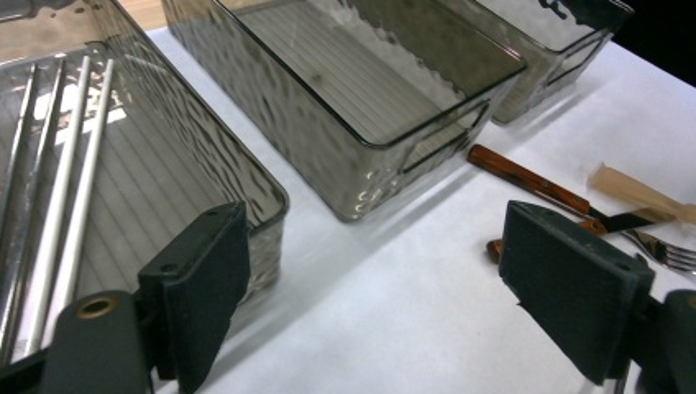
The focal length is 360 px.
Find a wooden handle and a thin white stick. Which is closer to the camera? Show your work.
Wooden handle: at (481, 158), depth ≈ 28.0 cm
Thin white stick: at (68, 268), depth ≈ 18.6 cm
Comparison: 18.6 < 28.0
Closer to the camera: thin white stick
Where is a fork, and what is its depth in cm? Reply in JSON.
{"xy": [673, 256], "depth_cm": 26.3}
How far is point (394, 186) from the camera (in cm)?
23.7
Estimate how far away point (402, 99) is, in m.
0.318
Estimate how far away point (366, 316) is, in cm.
20.4
